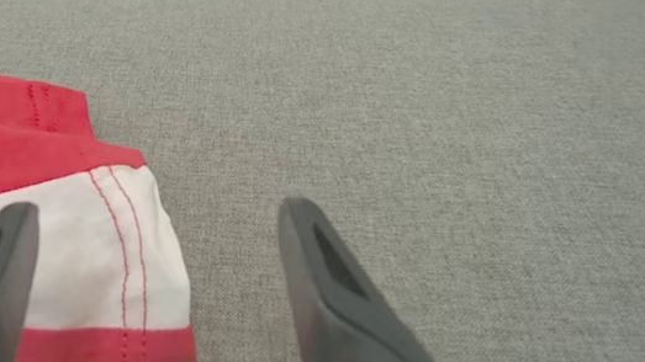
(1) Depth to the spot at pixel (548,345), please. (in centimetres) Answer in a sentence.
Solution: The spot at pixel (548,345) has a depth from the camera of 17.5 cm.
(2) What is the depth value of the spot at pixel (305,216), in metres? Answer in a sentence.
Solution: In this image, the depth of the spot at pixel (305,216) is roughly 0.109 m.
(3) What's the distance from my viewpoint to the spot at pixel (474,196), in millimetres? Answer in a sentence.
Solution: From the lens, the spot at pixel (474,196) is about 217 mm away.
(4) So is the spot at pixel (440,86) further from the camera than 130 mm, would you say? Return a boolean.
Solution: True
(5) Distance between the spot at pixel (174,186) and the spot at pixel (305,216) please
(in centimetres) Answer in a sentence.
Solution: In the real scene, the spot at pixel (174,186) and the spot at pixel (305,216) are separated by 10.2 cm, point to point.
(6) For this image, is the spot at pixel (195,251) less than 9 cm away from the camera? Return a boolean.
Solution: False
